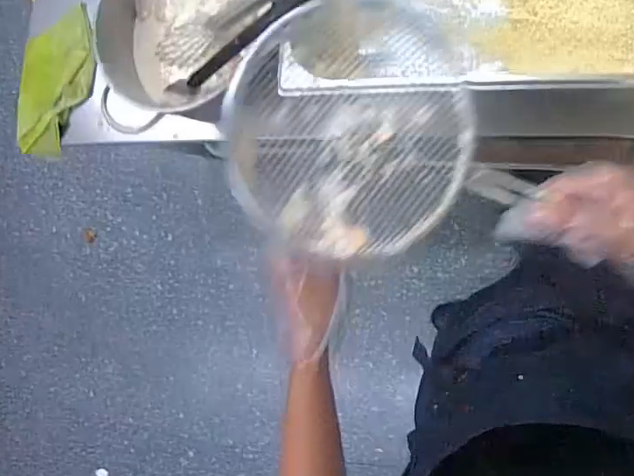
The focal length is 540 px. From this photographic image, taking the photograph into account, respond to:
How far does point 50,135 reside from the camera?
0.764m

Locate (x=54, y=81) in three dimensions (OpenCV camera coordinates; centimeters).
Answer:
(-42.7, -22.2, 75.4)

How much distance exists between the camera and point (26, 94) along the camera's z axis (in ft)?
2.493

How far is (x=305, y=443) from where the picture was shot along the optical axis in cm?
48.7

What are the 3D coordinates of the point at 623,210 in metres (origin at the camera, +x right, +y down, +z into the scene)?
(0.209, -0.015, 0.329)

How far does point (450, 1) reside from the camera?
60.9 centimetres

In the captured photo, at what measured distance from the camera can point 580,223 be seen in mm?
352

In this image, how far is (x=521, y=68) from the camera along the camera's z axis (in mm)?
590

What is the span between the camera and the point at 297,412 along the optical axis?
503mm

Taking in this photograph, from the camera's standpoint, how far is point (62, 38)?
74.7 cm

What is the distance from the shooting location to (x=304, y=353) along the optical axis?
51.4cm
